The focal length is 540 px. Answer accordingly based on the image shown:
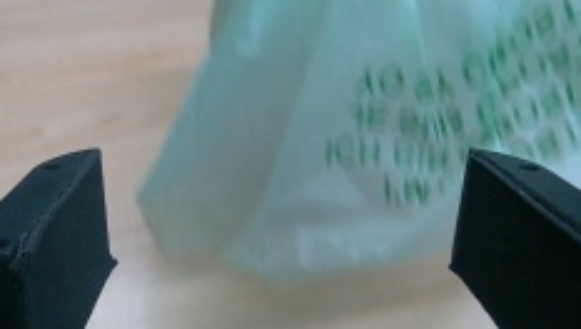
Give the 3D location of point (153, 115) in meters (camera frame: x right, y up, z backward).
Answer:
(-0.089, 0.031, -0.345)

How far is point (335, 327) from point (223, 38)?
5.66 inches

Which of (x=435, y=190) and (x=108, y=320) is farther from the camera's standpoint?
(x=108, y=320)

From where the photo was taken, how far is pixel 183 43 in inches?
16.10

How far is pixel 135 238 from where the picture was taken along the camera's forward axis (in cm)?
27.5

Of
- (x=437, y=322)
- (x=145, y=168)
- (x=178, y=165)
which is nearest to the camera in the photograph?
(x=178, y=165)

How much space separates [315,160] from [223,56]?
0.049 meters

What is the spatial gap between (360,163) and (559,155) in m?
0.073

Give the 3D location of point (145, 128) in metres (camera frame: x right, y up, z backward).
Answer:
(-0.092, 0.023, -0.337)

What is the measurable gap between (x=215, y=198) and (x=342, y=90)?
68 mm

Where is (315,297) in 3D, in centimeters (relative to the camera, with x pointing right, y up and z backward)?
(1.2, -6.5, -26.3)

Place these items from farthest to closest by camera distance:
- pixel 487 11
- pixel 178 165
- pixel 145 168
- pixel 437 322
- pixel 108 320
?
1. pixel 145 168
2. pixel 437 322
3. pixel 108 320
4. pixel 178 165
5. pixel 487 11

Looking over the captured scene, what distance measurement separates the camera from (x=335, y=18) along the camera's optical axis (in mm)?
166

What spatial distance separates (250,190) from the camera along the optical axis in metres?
0.203

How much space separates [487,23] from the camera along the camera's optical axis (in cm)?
17.7

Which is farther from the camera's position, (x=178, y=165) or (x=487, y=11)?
(x=178, y=165)

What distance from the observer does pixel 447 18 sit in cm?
17.3

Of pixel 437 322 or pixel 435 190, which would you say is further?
pixel 437 322

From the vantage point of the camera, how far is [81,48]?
391 millimetres

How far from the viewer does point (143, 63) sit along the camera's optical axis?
38.6 cm

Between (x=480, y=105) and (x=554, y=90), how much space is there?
0.093ft

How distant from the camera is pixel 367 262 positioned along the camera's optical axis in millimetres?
192

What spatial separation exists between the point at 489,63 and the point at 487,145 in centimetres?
2.7
